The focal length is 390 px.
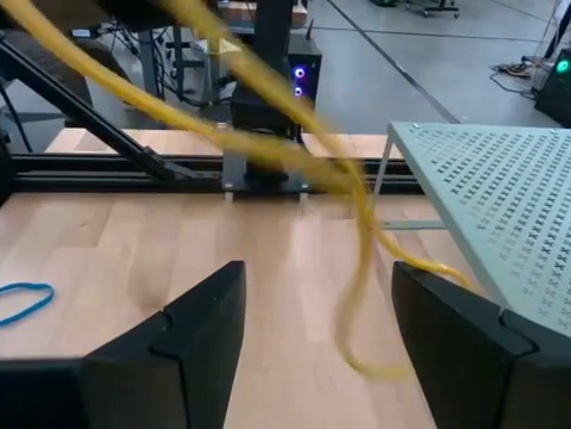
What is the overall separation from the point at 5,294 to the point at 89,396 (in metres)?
0.459

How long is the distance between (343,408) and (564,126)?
355.6cm

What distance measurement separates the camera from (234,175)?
0.559 meters

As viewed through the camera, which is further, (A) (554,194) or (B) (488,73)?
(B) (488,73)

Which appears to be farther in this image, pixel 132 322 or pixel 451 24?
pixel 451 24

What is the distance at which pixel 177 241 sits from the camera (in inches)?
18.89

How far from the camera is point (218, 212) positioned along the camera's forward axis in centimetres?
53.0

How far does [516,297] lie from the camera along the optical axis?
0.802 ft

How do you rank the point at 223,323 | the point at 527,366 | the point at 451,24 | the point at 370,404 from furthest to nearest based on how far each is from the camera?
1. the point at 451,24
2. the point at 370,404
3. the point at 223,323
4. the point at 527,366

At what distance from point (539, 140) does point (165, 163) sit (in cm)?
46.8

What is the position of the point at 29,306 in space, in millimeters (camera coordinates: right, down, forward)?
(-260, 93, 390)

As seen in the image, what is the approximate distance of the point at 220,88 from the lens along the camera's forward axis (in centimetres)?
263.0

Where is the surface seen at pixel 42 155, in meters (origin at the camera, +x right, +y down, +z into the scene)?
(-0.358, -0.087, 0.566)

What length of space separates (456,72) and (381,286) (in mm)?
3988

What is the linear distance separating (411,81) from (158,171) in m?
3.337

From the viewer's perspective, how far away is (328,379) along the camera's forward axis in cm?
35.3

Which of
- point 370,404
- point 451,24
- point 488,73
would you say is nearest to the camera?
point 370,404

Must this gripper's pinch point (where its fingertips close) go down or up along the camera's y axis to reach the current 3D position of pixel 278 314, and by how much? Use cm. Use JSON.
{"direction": "down", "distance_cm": 8.6}

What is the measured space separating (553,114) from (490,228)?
3575 mm

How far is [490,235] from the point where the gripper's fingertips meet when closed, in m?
0.233

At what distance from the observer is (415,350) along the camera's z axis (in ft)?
0.301

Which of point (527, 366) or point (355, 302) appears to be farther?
point (355, 302)

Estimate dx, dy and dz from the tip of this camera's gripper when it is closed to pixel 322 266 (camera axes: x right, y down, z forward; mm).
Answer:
(34, 44, 356)

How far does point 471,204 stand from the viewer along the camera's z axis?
12.74 inches

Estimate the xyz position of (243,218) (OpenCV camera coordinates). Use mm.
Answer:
(-57, 5, 522)

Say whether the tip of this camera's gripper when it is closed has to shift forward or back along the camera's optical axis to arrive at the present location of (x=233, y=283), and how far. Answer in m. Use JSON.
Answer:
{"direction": "back", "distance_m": 0.023}

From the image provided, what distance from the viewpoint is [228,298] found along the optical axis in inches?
3.20
